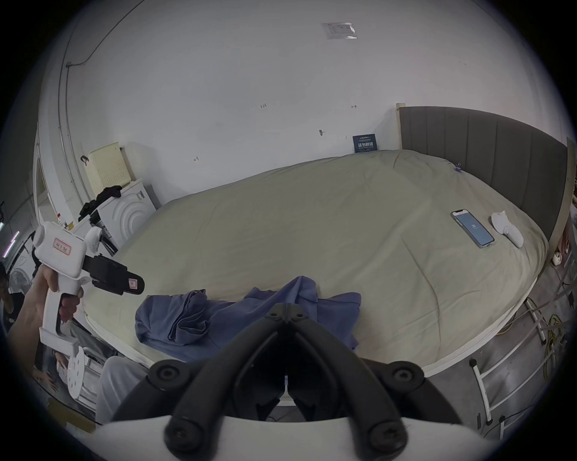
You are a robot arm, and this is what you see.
Of point <150, 172> and point <295, 216>, the one nearer the lens is point <295, 216>.
Looking through the camera, point <379, 183> is about 55 cm away.
Between point <177, 102> and point <397, 299>, the lens is nearest to point <397, 299>.
In camera coordinates, point <205, 274> has a depth of 39 cm.
Relative to the camera, point <232, 188> sits at a depth of 98 cm.
Point <177, 102> and point <379, 183> sit about 147 cm from each other.
